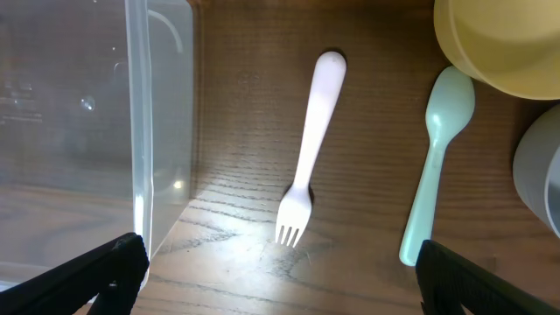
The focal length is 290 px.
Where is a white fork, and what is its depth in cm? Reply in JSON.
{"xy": [305, 150], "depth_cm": 21.8}
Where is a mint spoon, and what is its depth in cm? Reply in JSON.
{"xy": [437, 157], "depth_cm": 21.3}
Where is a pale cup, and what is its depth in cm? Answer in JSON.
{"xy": [545, 175], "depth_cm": 17.1}
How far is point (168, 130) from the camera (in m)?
0.225
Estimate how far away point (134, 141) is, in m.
0.223
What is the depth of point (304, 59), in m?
0.206
